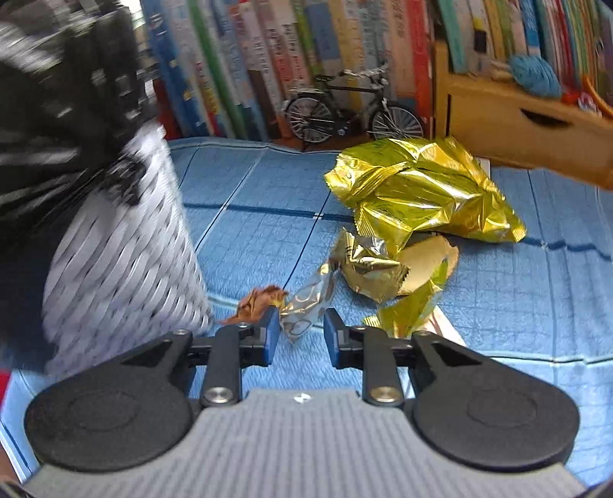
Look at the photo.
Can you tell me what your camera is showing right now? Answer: My gripper is over a blue stitched cloth with crumpled gold wrappers on it, with a black bag in a white woven container on the left and a model bicycle in front of a row of books at the back.
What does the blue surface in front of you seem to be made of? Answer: It seems to be made of stitched fabric that looks like denim.
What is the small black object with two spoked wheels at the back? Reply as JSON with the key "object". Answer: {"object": "model bicycle"}
how far away is pixel (449, 124) from the spot at (256, 303)
I need it in inches. Answer: roughly 10.4 inches
What distance separates the blue quilted mat at (536, 291) from the camera? I need it in inches. Answer: roughly 6.5 inches
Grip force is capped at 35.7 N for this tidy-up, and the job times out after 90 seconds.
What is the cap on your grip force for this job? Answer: My grip force is capped at 35.7 N.
